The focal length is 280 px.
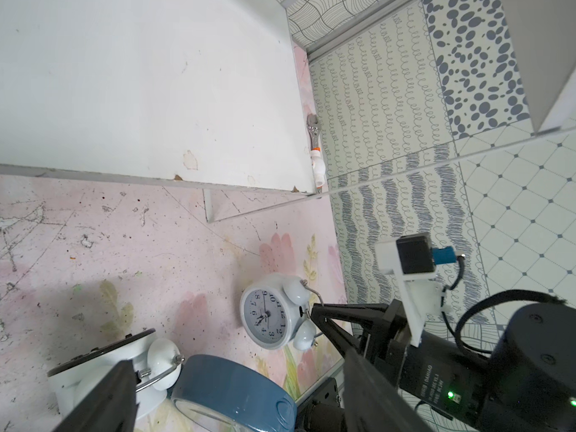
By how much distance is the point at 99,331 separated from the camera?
9.54 inches

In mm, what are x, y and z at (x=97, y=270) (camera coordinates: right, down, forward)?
(-186, 50, 249)

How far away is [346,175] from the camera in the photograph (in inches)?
31.70

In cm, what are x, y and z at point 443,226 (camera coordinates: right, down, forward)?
(32.6, 2.2, 68.1)

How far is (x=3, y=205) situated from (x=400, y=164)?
2.403 feet

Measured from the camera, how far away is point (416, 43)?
2.344 ft

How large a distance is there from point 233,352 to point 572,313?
325mm

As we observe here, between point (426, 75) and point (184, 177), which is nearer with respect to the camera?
point (184, 177)

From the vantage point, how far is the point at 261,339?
37.7 centimetres

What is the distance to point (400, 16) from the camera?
73.4 centimetres

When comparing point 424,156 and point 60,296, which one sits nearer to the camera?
point 60,296

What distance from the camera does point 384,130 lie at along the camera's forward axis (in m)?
0.751

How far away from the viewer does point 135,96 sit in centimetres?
14.0

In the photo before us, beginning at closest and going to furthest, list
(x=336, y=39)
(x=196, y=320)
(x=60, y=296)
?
(x=60, y=296) < (x=196, y=320) < (x=336, y=39)

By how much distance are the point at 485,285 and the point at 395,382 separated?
47.5 cm

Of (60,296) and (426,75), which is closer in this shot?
(60,296)

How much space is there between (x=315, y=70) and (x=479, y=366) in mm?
788

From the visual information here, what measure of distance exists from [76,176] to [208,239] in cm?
26.5

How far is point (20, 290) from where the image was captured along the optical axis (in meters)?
0.197

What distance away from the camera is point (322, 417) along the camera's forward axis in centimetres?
45.1

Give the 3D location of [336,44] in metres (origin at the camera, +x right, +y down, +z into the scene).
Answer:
(0.122, -0.438, 0.807)

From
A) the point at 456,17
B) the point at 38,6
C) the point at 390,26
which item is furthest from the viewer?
the point at 390,26

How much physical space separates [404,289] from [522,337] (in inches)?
3.08
